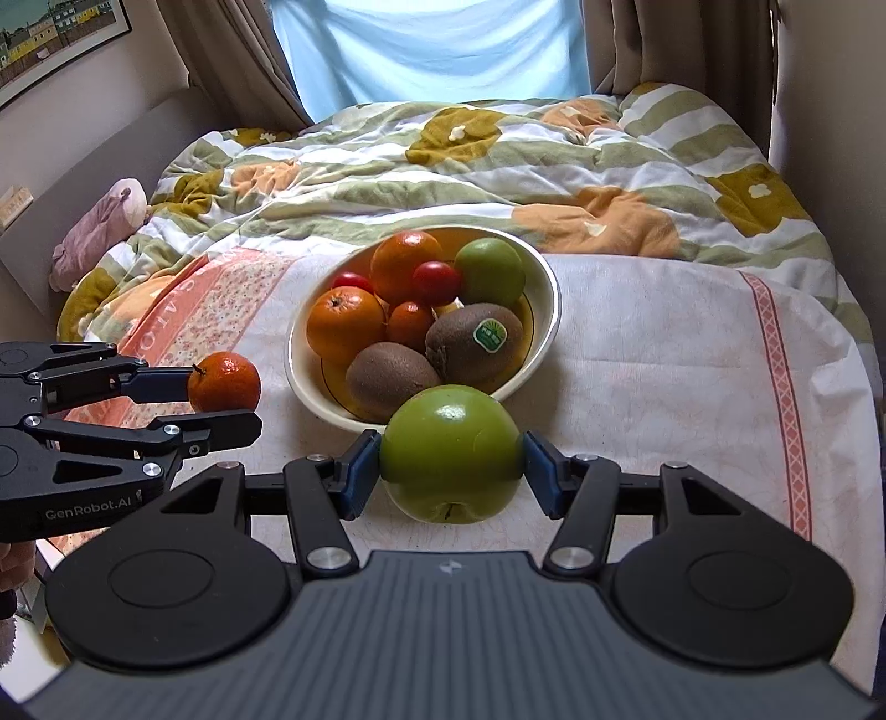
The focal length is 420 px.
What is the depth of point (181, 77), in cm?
122.5
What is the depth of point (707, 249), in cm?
55.0
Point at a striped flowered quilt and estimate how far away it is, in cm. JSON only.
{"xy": [650, 173], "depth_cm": 66.0}
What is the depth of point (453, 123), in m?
0.929
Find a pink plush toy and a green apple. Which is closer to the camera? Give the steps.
Pink plush toy: at (121, 211), depth ≈ 86.0 cm
Green apple: at (450, 446), depth ≈ 12.1 cm
Comparison: 12.1 < 86.0
Closer: green apple
